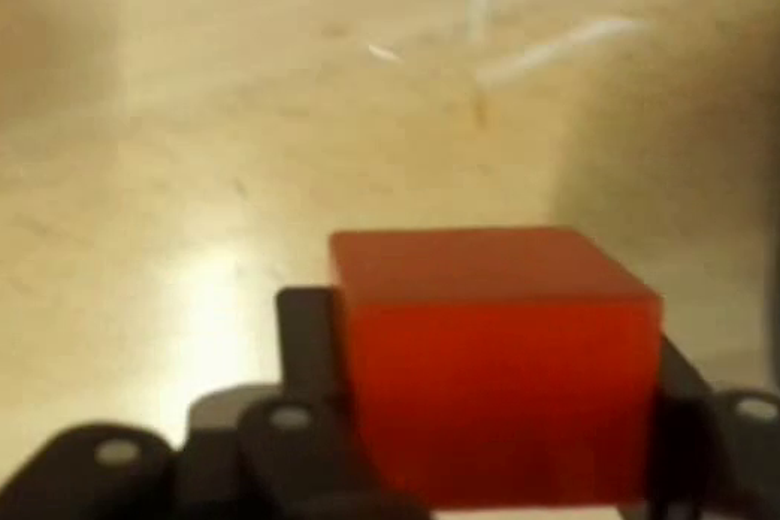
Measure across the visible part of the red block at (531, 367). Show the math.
True size ≈ 4.0 cm
Opposite edges: (340, 372), (659, 364)
Apparent size = √((659 - 340)² + (372 - 364)²) = 319 px
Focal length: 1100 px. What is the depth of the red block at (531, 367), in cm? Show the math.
Distance = focal length · true size / apparent size = 1100 · 4.0 / 319 = 13.8 cm
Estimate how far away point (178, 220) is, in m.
0.302
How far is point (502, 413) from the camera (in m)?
0.134
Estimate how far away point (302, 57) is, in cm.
27.5
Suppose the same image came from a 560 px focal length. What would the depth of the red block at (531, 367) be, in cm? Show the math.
Distance = focal length · true size / apparent size = 560 · 4.0 / 319 = 7.0 cm
